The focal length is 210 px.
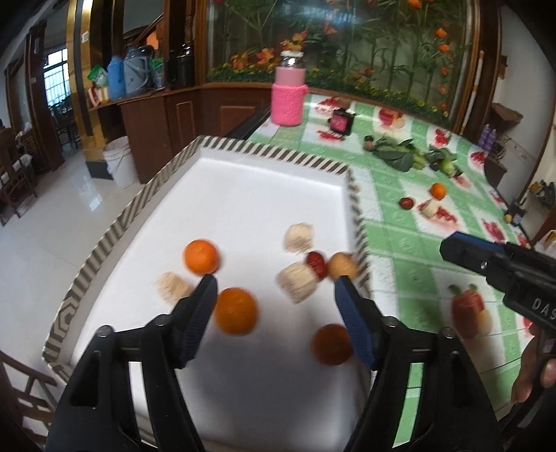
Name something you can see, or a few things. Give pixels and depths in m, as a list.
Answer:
- white tray [243, 194]: 0.256 m
- small tan fruit [342, 266]: 0.173 m
- red date [316, 263]: 0.181 m

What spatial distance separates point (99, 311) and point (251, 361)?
13.5cm

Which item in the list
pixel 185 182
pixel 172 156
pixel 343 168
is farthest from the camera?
pixel 172 156

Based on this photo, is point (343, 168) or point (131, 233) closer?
point (131, 233)

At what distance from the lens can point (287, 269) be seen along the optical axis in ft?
0.536

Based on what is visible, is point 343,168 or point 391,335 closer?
point 391,335

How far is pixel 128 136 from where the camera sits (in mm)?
1203

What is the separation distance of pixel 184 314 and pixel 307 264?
0.123 meters

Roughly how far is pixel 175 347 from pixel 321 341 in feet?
0.324

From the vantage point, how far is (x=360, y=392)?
0.109 meters

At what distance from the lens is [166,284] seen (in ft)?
0.452

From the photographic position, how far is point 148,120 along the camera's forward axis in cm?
111.7

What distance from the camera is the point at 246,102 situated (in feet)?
3.820

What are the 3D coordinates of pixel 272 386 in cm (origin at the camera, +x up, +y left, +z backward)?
(-10.9, 0.2, -11.8)

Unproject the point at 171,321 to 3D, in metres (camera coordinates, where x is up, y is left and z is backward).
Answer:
(-0.037, 0.041, -0.072)

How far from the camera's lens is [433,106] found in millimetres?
1003

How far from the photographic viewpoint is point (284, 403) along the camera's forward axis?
110 millimetres

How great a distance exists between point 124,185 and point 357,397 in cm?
197.5
